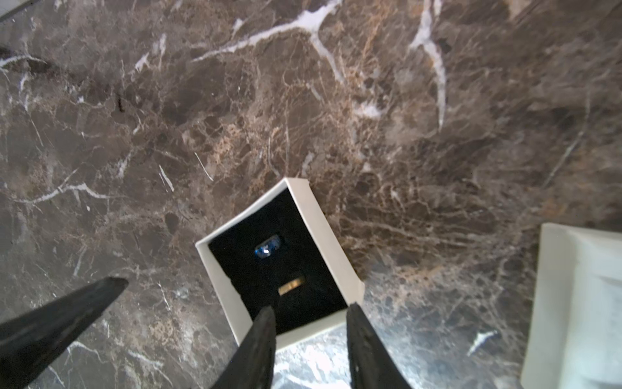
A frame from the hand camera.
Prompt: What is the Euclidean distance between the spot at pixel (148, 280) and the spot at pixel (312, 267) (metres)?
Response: 0.17

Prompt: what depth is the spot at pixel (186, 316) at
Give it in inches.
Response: 7

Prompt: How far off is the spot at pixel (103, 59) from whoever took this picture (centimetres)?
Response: 21

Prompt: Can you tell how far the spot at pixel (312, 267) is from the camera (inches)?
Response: 5

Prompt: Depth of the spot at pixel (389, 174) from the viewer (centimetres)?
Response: 12

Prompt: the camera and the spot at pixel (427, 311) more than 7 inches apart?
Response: no

